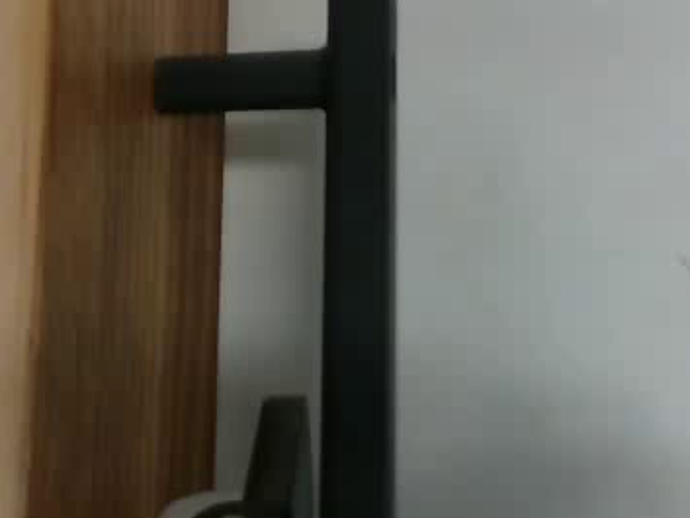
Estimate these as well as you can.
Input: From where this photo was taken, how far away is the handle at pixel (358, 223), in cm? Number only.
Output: 24.5
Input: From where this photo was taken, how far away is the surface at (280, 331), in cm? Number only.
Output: 30.9
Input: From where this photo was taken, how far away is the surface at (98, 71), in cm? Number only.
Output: 22.8
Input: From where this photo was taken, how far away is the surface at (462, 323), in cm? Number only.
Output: 30.0
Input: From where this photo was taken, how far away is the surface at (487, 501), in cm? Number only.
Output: 28.9
